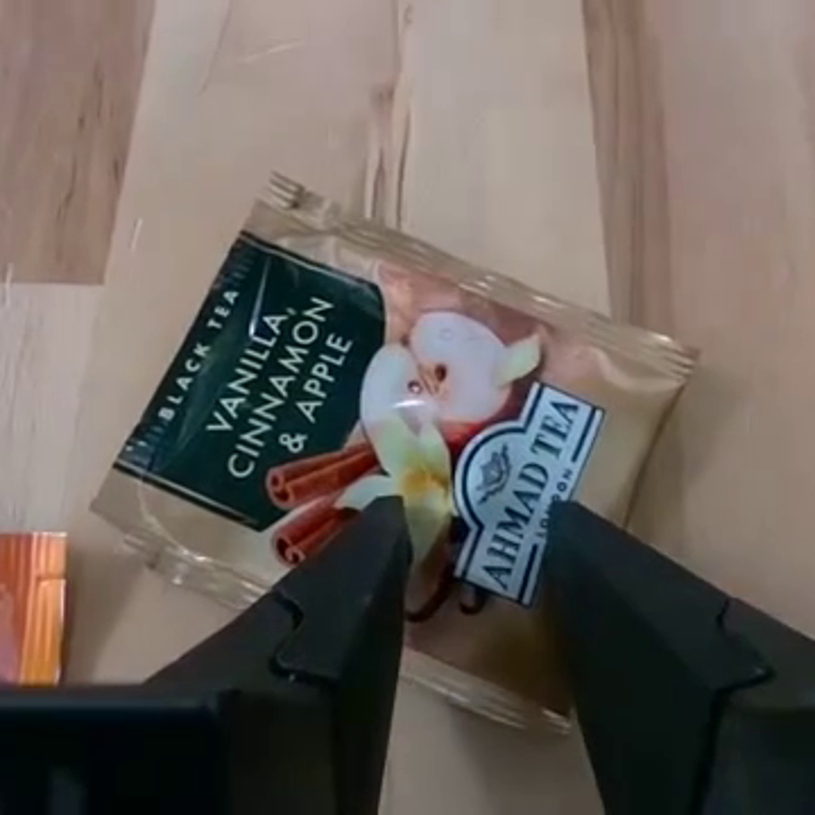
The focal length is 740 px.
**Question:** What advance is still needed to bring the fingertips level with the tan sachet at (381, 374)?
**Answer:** 0.012 metres

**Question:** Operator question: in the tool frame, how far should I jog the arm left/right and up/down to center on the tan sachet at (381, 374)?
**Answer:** 0.016 metres to the left, 0.022 metres up

